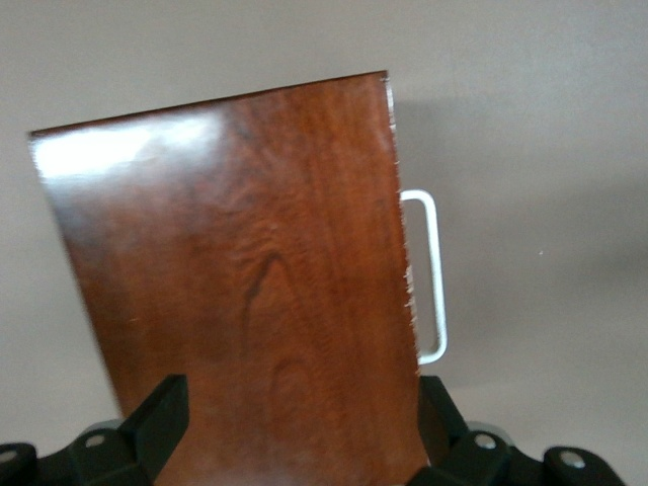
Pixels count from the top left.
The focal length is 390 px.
the box at 254,263–point 562,46 distance	43.6 cm.
point 239,238 to point 582,78 dist	44.5 cm.
camera-nearest of the box at 254,263 and point 562,46	The box at 254,263.
